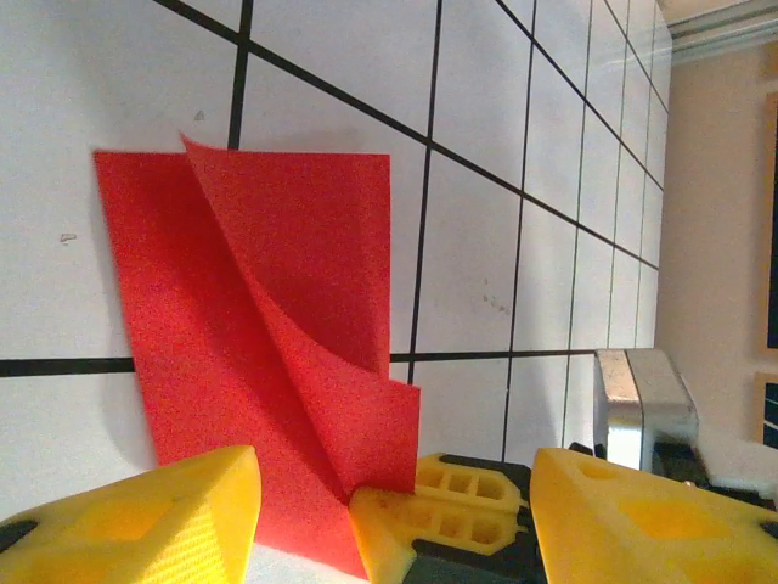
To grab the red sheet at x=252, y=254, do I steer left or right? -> left
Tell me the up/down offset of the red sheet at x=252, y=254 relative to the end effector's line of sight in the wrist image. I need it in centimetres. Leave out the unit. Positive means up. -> +1.5
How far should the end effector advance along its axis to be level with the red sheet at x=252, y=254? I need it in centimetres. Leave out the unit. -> 7.5
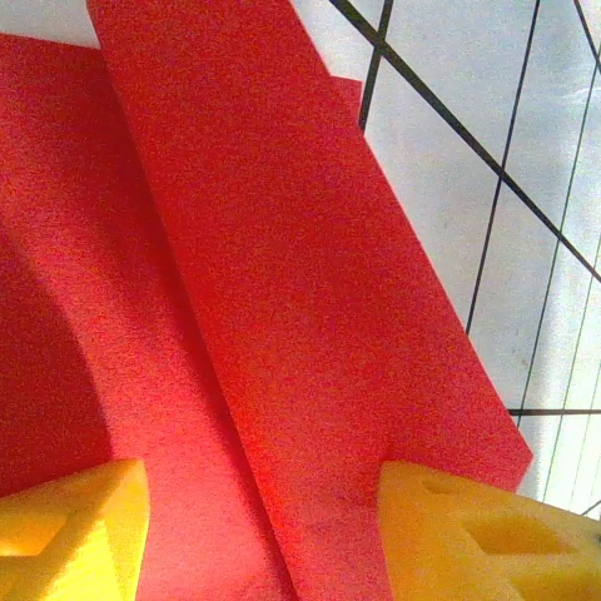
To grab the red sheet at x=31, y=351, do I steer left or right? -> left
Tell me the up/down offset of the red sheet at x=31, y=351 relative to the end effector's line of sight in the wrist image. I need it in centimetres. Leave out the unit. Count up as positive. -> +3.1
